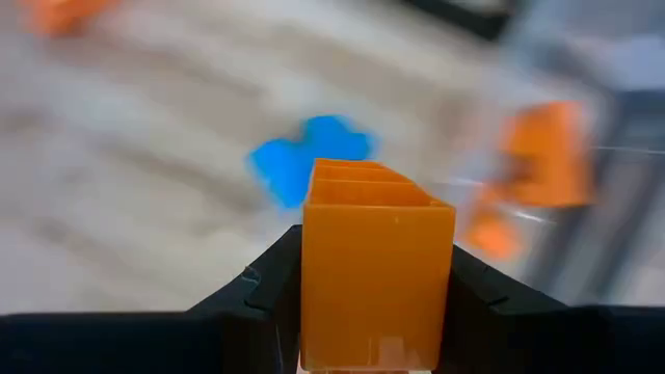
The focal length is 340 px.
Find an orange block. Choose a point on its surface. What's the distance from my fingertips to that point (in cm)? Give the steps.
Where the fingertips would meet: pixel (363, 242), depth ≈ 10.9 cm
Orange block: pixel (377, 228), depth ≈ 7.3 cm
Forward = object depth − fingertip depth = 7.3 − 10.9 = -3.6 cm
Right of the fingertips ≈ 0.0 cm
Down from the fingertips ≈ -0.9 cm
Distance = √(forward² + right² + down²) = √((-3.6)² + 0.0² + (-0.9)²) = 3.7 cm
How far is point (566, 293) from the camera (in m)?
0.348
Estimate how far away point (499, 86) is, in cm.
33.8
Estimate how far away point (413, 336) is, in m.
0.077
